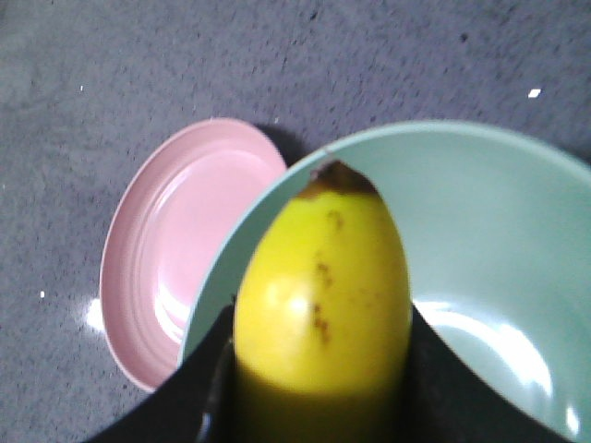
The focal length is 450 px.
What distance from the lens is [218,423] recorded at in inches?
2.76

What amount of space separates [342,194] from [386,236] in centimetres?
1.2

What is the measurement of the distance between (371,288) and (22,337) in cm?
48.9

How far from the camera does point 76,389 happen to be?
385 mm

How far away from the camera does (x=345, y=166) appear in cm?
9.3

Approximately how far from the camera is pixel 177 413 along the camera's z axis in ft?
0.229

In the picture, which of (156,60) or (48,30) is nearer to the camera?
(156,60)

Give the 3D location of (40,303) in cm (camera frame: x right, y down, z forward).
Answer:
(-26.0, 9.2, 45.7)

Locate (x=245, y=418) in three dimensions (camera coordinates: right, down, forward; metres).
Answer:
(-0.008, 0.031, 0.068)

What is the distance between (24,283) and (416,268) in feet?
1.431

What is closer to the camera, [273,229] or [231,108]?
[273,229]

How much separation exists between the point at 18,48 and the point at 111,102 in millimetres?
341

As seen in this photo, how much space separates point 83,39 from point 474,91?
52.0 cm

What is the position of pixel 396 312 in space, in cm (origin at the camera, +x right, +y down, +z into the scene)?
(1.8, 1.8, 8.2)

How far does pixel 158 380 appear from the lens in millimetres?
317

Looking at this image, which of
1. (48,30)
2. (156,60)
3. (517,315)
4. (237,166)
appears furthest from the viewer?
(48,30)

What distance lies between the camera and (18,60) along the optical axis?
696mm

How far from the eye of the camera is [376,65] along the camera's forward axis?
31.3 centimetres

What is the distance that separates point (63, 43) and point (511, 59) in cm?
58.6

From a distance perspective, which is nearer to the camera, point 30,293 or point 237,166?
point 237,166

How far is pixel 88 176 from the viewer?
0.481 meters

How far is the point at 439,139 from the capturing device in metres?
0.168

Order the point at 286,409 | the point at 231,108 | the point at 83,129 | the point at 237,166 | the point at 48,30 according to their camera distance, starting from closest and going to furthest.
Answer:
the point at 286,409 < the point at 237,166 < the point at 231,108 < the point at 83,129 < the point at 48,30
